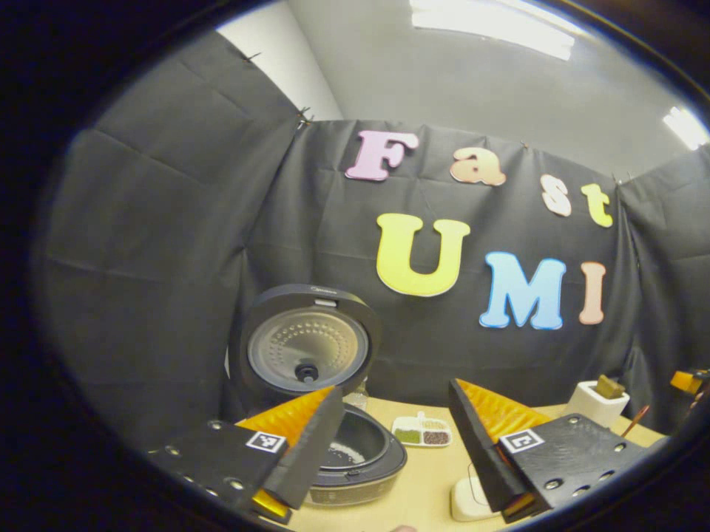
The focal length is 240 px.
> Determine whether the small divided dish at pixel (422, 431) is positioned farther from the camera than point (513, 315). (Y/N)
N.
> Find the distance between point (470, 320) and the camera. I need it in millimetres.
Approximately 756 mm.
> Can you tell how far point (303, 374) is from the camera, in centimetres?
Approximately 38 cm.
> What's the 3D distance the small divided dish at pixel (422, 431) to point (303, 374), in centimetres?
Approximately 42 cm.
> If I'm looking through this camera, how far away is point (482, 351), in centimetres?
Approximately 72 cm.
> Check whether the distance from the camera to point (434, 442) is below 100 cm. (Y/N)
Y.
